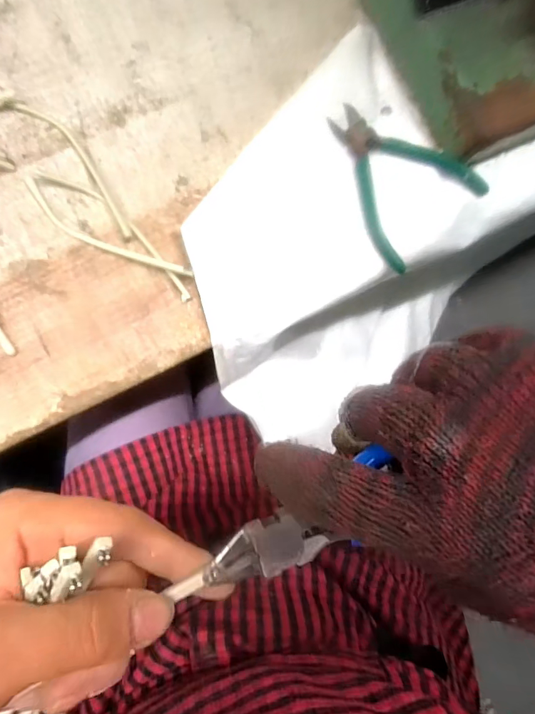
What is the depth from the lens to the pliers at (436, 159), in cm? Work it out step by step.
Opposite edges: (345, 104), (401, 274)
Actual size across the line of sight ≈ 13.4 cm
Size in pixels = √((401 − 345)² + (274 − 104)²) = 179 px
Focal length ≈ 430 px
Distance from the camera = focal length × actual size ÷ size in pixels = 430 × 13.4 ÷ 179 = 32.2 cm
